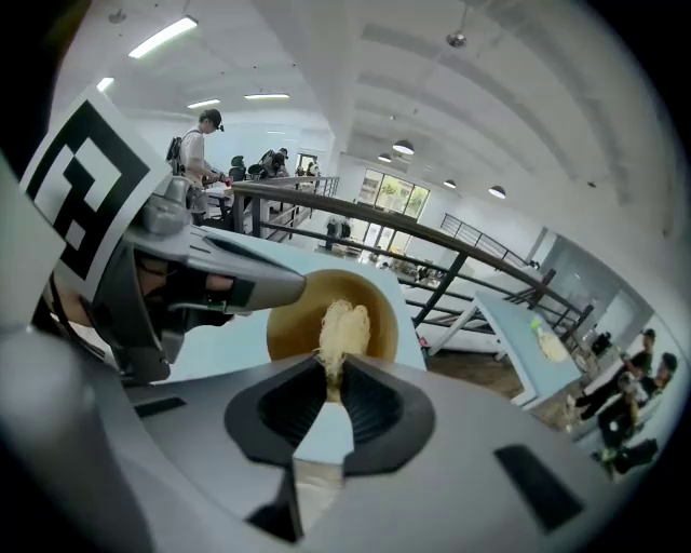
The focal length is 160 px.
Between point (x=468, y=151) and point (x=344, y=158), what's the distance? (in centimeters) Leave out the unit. 408.2
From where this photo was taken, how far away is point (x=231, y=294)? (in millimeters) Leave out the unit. 89
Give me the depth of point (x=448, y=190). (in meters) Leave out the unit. 5.149
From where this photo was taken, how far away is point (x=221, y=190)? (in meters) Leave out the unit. 1.504
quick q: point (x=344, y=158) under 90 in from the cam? no
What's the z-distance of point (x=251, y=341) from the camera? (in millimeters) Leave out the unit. 384
